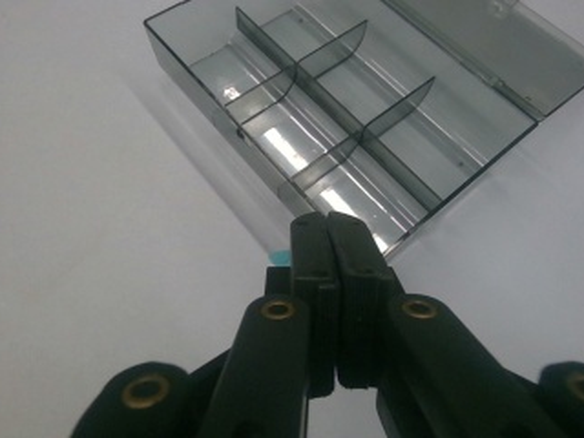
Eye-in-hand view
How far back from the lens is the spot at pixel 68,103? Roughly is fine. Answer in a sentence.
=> The distance from the camera to the spot at pixel 68,103 is 10 inches.
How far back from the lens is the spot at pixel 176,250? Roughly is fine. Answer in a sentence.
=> The distance from the camera to the spot at pixel 176,250 is 8 inches.
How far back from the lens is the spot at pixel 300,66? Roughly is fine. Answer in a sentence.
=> The distance from the camera to the spot at pixel 300,66 is 9 inches.
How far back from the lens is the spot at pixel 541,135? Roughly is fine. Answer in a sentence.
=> The distance from the camera to the spot at pixel 541,135 is 10 inches.
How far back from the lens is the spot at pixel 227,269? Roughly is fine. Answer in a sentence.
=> The distance from the camera to the spot at pixel 227,269 is 8 inches.
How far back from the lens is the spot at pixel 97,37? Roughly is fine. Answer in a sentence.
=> The distance from the camera to the spot at pixel 97,37 is 10 inches.
